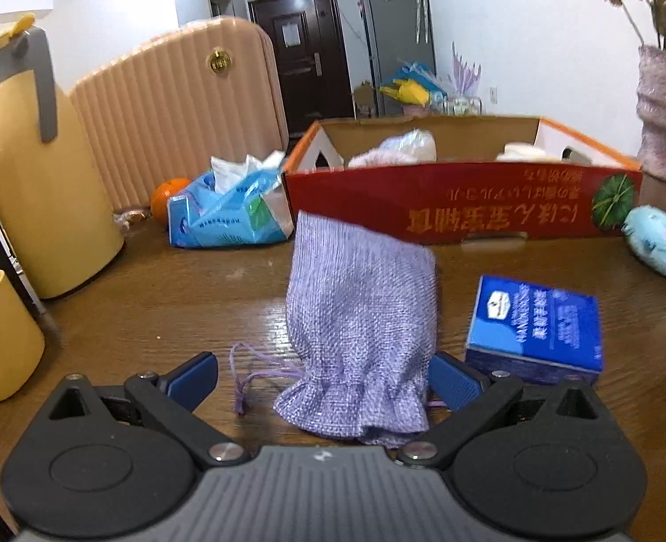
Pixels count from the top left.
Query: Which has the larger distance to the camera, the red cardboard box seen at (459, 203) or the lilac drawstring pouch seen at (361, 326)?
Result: The red cardboard box.
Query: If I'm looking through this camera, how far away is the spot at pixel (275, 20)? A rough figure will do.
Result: ~137 inches.
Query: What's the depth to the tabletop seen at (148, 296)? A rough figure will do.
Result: ~10 inches.
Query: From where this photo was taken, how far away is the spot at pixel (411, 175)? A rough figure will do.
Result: ~9 inches.
